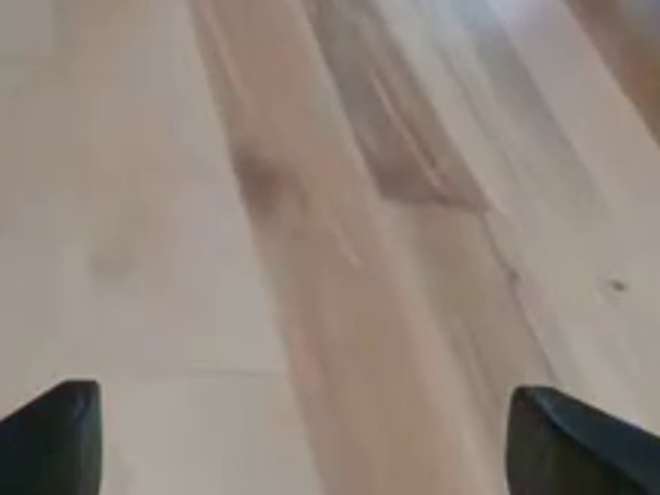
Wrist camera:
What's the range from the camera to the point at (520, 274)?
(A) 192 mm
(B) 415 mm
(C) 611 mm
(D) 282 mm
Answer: D
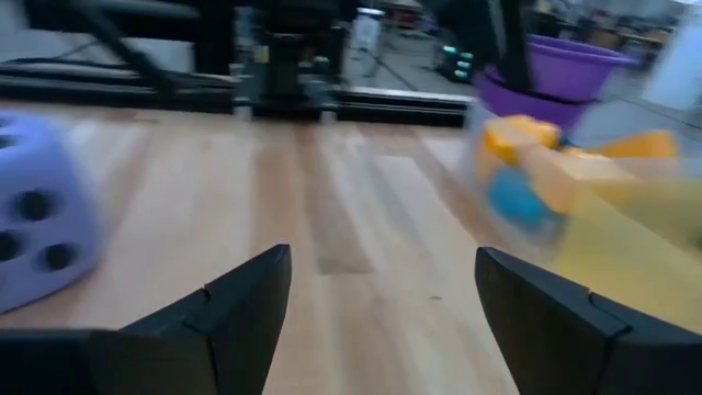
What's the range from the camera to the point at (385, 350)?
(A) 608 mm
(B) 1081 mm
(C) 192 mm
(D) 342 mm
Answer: C
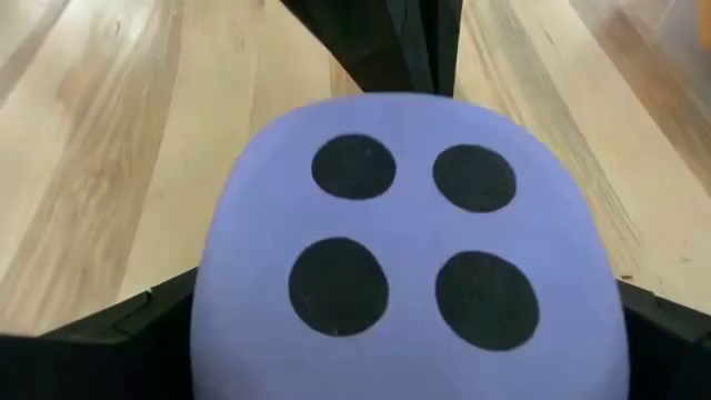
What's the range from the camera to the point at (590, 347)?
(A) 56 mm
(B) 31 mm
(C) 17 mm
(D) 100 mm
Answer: A
